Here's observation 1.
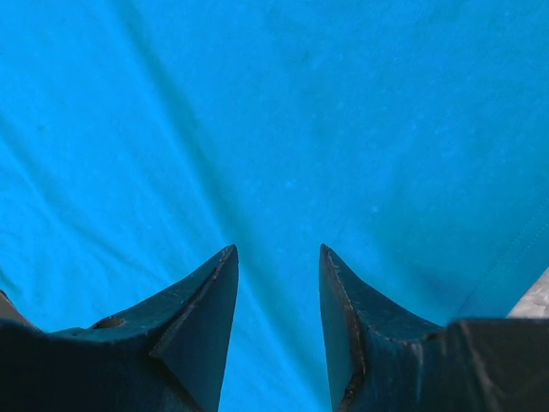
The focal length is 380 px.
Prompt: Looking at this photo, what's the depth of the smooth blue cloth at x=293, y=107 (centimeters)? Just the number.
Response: 20.8

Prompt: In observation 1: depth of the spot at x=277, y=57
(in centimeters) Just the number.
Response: 20.5

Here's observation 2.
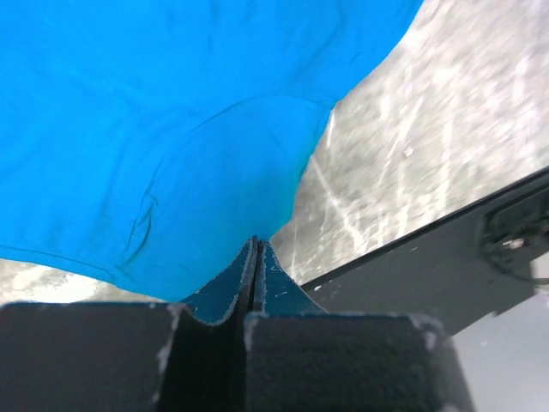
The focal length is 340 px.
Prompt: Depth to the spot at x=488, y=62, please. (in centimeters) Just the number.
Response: 33.2

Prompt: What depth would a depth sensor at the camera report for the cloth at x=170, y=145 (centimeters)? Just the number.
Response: 24.4

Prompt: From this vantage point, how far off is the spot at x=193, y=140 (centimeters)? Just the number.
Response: 24.9

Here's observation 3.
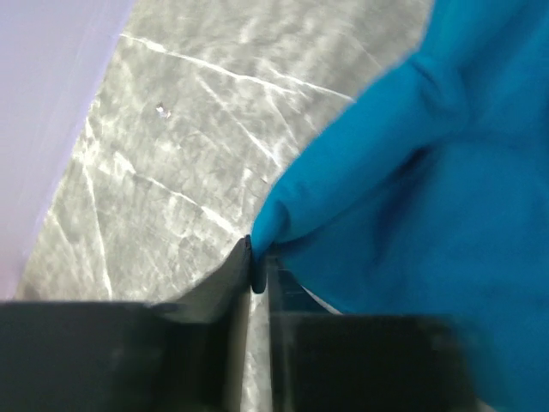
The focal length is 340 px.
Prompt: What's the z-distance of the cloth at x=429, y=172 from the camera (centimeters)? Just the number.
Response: 16.1

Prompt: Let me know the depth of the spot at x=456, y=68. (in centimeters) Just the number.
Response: 15.3

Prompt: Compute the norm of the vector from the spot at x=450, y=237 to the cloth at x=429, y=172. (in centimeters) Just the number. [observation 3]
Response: 3.2

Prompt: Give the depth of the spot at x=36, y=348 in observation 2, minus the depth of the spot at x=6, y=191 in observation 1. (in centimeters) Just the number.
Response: -28.4

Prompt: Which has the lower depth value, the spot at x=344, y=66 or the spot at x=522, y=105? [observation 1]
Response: spot at x=522, y=105

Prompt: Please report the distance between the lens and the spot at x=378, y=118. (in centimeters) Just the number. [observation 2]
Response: 29.9

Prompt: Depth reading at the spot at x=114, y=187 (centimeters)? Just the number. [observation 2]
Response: 23.5

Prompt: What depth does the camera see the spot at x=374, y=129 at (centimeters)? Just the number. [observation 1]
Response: 19.3

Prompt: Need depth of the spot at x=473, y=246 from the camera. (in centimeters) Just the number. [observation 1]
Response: 18.7

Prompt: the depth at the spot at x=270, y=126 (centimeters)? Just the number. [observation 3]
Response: 22.2

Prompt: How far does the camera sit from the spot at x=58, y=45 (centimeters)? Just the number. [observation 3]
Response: 27.1

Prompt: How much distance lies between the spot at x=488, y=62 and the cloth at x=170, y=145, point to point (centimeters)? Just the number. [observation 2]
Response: 31.9

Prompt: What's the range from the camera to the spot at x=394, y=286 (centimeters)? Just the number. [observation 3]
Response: 17.0

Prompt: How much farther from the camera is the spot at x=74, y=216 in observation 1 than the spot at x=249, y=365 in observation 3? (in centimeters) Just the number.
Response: 6.6

